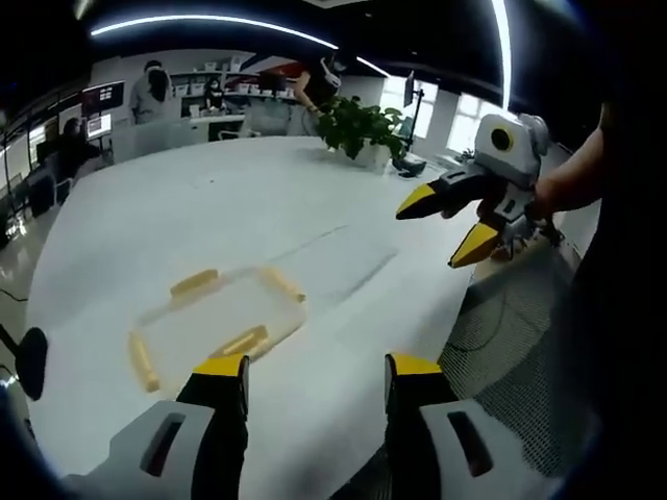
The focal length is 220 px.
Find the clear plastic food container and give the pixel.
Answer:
(222,325)

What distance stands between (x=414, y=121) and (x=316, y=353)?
2483 mm

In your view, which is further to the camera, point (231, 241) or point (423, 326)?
point (231, 241)

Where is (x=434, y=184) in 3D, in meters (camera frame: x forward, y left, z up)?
(0.206, -0.113, 0.071)

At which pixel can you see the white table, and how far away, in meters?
(208, 207), 0.384 meters

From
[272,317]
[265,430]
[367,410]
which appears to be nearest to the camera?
[265,430]

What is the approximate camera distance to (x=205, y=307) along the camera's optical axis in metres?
0.214

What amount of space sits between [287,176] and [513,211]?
557 mm

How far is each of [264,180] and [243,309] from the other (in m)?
0.406

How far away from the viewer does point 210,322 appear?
202mm

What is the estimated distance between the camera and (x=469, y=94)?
363.4 cm

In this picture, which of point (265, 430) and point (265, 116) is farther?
point (265, 116)

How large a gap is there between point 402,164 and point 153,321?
3.493 ft

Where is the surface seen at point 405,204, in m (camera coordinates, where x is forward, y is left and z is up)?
(0.207, -0.078, 0.048)

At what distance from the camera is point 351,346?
216 millimetres

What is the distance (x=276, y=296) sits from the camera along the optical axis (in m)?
0.252

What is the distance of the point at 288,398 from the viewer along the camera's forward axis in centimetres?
15.9

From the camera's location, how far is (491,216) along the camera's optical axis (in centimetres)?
15.6

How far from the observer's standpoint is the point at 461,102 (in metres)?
3.886
